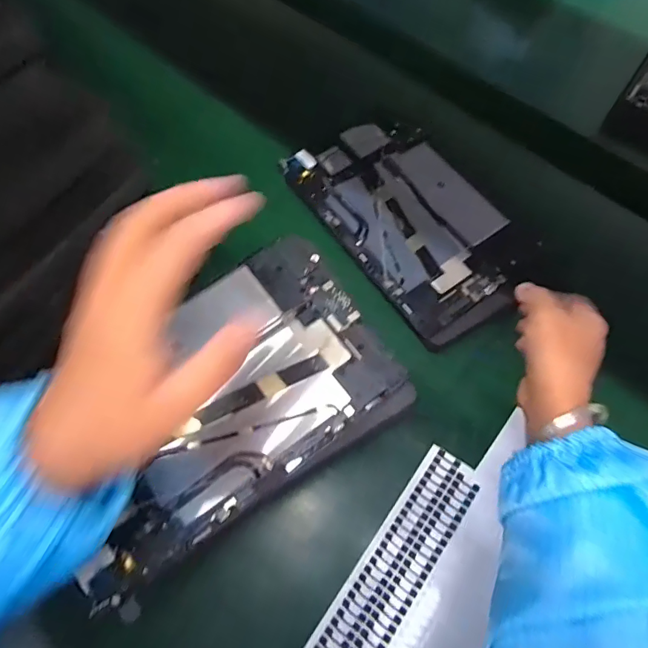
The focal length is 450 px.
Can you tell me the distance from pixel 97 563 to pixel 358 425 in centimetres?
17.9

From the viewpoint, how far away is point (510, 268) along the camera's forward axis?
0.416m

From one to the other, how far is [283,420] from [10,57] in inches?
9.39

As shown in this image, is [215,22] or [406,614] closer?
[406,614]

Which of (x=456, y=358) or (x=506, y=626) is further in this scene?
(x=456, y=358)

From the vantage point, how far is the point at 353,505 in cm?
40.5

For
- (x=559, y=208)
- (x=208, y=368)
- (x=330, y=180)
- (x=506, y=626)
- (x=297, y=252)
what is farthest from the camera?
(x=559, y=208)

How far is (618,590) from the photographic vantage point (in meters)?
0.210

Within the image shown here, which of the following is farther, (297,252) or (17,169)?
(297,252)

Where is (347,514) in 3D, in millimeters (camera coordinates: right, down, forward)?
(21, 171, 405)

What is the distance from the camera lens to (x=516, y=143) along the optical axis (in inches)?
23.16

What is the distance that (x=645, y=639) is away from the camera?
0.204 metres

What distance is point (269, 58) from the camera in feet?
2.328

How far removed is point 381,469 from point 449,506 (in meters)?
0.067

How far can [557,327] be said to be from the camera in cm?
28.7

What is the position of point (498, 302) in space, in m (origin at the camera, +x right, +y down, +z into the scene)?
(0.157, -0.019, 0.407)

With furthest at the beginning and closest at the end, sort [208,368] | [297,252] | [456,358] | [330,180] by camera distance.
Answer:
[330,180], [456,358], [297,252], [208,368]

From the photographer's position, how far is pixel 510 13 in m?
1.097

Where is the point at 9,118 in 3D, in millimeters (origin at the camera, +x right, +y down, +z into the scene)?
(-153, -100, 220)

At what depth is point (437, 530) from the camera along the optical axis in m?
0.346

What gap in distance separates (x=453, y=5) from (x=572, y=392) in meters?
1.210

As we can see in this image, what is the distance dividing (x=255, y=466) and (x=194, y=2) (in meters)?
0.659

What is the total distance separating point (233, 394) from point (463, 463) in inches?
7.67
